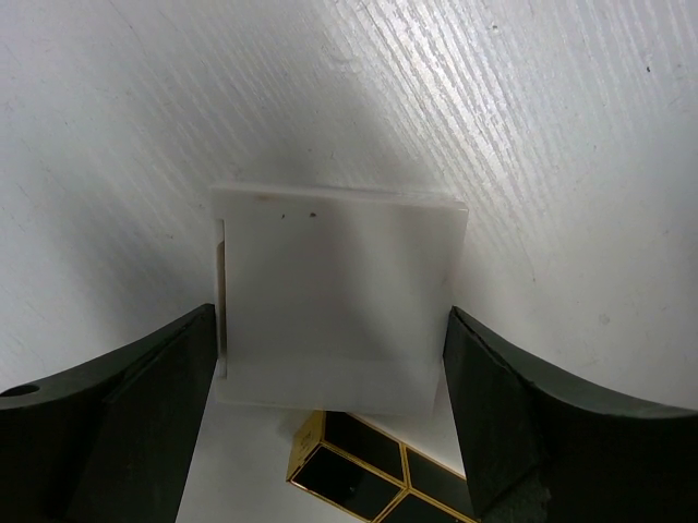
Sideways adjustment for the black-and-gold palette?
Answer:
Right by 0.6 inches
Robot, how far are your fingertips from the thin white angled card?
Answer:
0.8 inches
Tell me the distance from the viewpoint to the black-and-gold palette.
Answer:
5.9 inches
